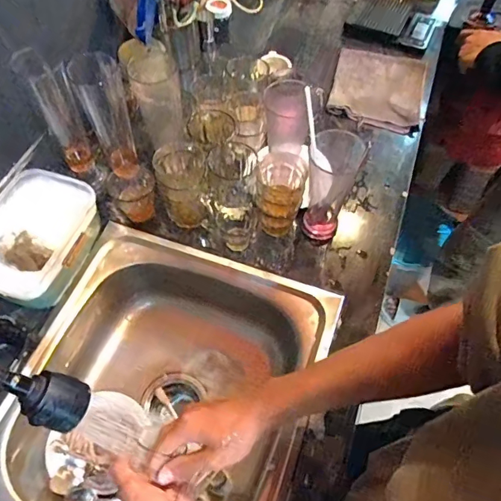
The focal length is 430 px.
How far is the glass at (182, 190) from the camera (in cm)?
69.0
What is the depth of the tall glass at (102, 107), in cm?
64.9
